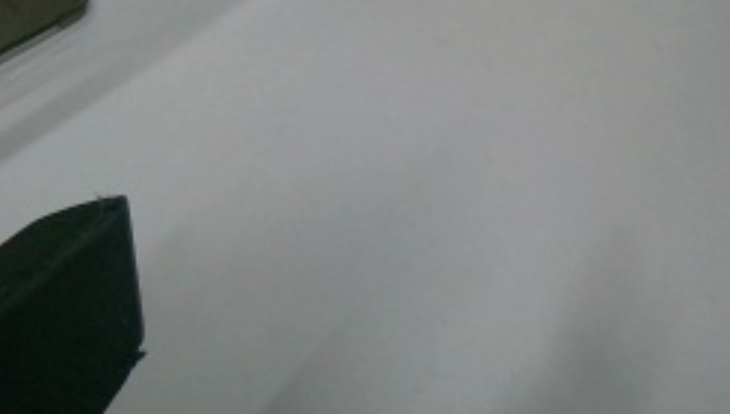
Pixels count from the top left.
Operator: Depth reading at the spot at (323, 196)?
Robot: 15.9 cm from the camera.
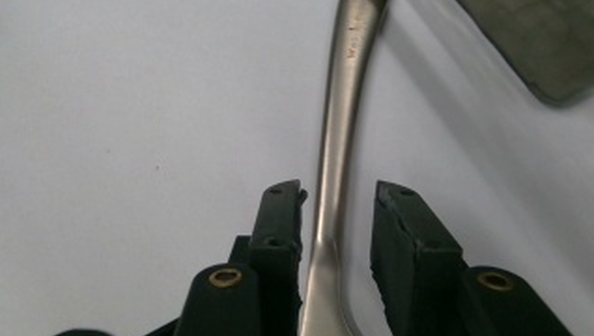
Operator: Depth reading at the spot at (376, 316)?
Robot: 13.6 cm from the camera.
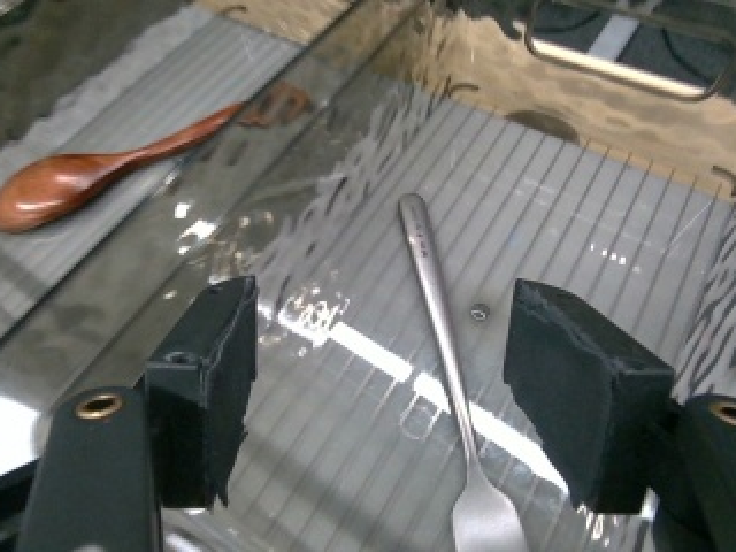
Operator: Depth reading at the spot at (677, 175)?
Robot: 25.1 cm from the camera.
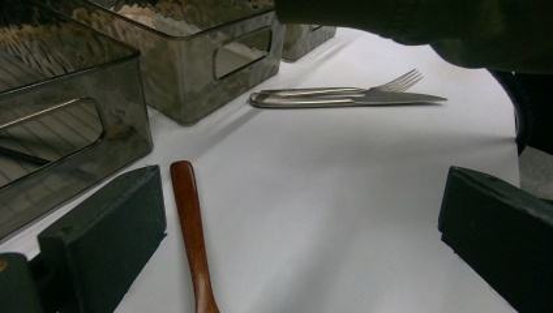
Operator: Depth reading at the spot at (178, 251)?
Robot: 16.5 cm from the camera.
